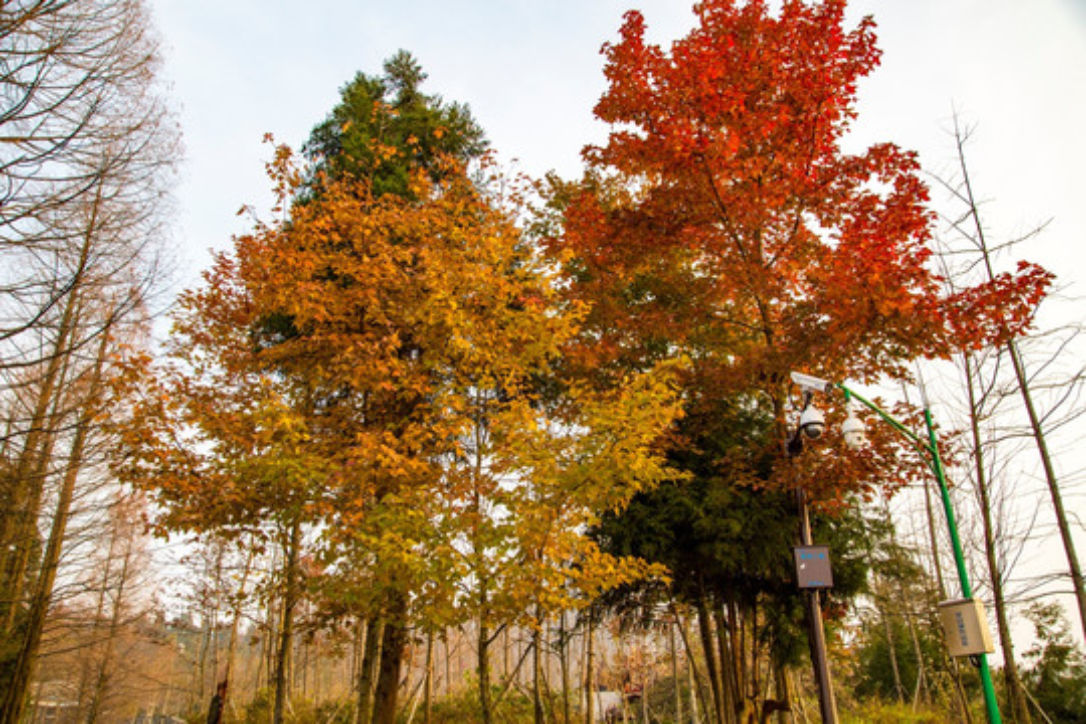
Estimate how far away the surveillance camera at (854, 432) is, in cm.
580.3
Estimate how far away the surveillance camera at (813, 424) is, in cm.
584.8
